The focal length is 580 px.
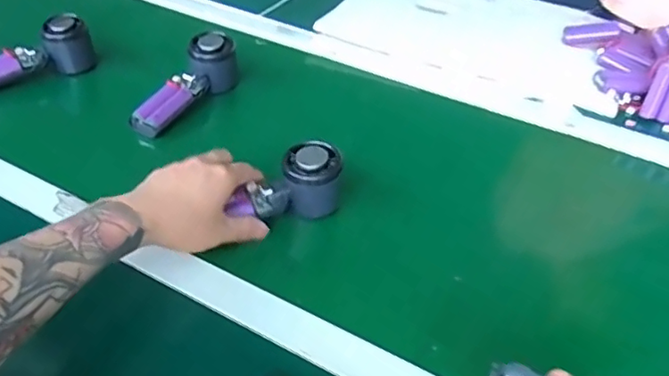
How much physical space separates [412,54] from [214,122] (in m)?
0.28

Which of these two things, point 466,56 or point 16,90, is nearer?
point 16,90

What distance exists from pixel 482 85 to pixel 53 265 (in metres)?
0.59

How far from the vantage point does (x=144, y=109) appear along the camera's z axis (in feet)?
2.09

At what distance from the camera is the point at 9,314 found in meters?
0.31

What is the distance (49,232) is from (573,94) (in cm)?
63.6

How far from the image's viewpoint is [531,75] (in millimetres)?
803

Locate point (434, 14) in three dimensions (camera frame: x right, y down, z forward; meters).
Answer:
(0.141, -0.252, 0.924)

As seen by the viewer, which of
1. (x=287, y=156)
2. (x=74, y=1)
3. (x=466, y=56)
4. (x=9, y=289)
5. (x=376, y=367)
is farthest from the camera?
(x=74, y=1)

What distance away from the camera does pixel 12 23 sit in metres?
1.17

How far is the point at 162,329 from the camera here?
51.3 cm

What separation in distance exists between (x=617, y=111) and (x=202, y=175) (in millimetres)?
518

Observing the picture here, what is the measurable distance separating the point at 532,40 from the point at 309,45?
1.015 feet

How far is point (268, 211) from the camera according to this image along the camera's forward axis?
21.08 inches

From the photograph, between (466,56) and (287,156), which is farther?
(466,56)

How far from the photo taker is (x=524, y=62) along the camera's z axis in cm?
82.5

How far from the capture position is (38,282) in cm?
33.5

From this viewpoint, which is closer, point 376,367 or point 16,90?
point 376,367

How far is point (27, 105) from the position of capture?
70.3cm

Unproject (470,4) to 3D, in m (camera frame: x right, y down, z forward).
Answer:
(0.196, -0.270, 0.946)

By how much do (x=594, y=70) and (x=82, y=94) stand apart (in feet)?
2.13

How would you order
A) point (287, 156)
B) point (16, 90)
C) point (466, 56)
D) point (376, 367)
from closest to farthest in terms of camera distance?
point (376, 367) → point (287, 156) → point (16, 90) → point (466, 56)

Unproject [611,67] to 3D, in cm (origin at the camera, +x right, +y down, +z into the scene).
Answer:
(34.3, -14.7, 81.0)
